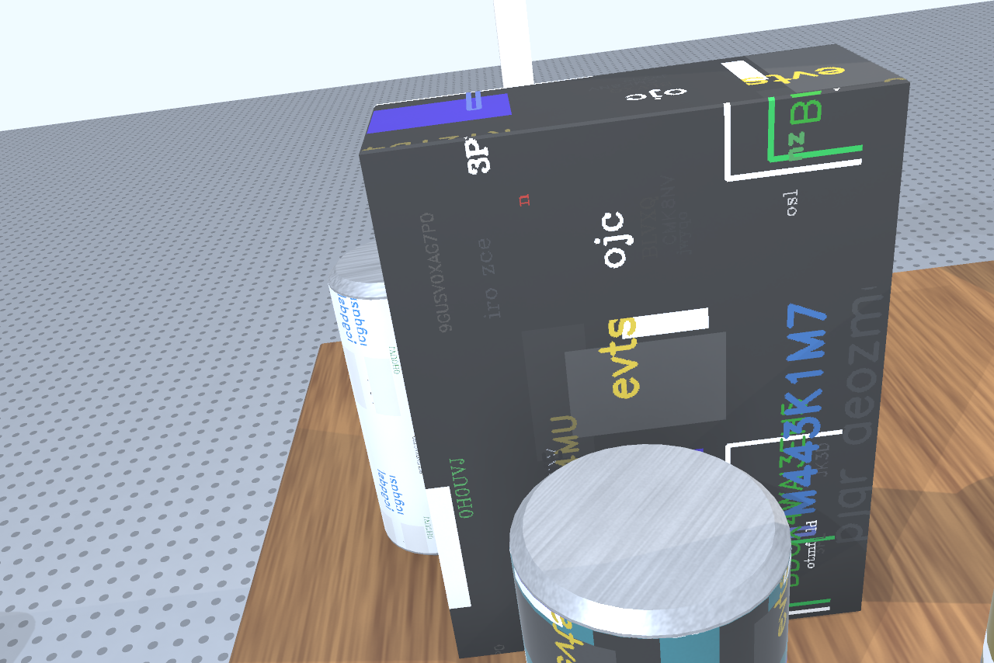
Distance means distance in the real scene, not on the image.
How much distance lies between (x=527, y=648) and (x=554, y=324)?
95 mm

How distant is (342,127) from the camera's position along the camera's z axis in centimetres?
398.5

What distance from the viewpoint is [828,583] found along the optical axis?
1.100 feet

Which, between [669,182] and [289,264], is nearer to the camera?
[669,182]

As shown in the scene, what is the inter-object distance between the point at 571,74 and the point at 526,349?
13.951 ft

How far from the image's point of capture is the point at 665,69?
0.293m

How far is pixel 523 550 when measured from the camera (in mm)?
236

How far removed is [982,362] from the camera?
1.574 feet

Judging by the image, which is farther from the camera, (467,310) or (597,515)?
(467,310)

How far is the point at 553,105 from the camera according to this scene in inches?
10.66

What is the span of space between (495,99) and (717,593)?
16.1 centimetres

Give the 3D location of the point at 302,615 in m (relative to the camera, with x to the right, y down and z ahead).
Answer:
(-0.081, 0.119, 0.377)

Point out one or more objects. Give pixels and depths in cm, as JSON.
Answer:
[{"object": "box", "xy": [644, 295], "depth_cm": 27.6}]

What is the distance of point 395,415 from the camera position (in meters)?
0.361

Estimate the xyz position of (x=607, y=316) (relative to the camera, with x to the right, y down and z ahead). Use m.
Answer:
(0.034, -0.005, 0.279)

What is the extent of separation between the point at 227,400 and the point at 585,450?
181.4cm

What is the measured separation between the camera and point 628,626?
0.212 metres

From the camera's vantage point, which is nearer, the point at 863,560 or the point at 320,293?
the point at 863,560
